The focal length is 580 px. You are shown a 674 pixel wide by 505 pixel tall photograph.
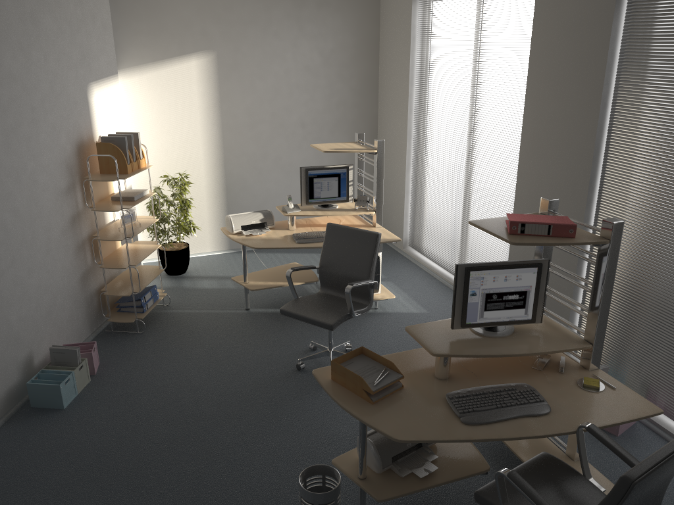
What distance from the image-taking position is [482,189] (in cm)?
546

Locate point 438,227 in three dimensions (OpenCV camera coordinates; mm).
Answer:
(1100, -274, 6313)

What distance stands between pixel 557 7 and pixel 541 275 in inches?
88.1

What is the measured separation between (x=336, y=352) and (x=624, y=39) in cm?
298

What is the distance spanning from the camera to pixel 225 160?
6.77 meters

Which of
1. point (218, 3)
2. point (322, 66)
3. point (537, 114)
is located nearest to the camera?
point (537, 114)

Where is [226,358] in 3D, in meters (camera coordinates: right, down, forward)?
(-0.89, 0.85, 4.72)

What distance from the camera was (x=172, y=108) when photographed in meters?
6.39

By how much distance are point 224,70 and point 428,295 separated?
3.32m

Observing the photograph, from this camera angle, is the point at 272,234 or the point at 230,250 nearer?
the point at 272,234

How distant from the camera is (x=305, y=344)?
493cm

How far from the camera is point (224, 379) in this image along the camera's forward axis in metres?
4.43

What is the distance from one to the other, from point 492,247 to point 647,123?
1.97m

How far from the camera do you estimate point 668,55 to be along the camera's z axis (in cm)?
350

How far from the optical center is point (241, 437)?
12.4ft

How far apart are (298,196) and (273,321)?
7.55ft

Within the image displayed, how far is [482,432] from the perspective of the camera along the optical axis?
2643mm

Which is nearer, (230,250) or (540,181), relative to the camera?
(540,181)

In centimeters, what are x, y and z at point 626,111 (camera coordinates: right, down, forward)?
(190, -93, 383)

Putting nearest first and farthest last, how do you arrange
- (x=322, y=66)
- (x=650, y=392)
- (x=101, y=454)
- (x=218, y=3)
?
(x=101, y=454)
(x=650, y=392)
(x=218, y=3)
(x=322, y=66)

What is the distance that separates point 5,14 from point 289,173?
3.68 metres

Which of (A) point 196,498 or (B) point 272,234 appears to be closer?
(A) point 196,498

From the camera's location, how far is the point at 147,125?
250 inches
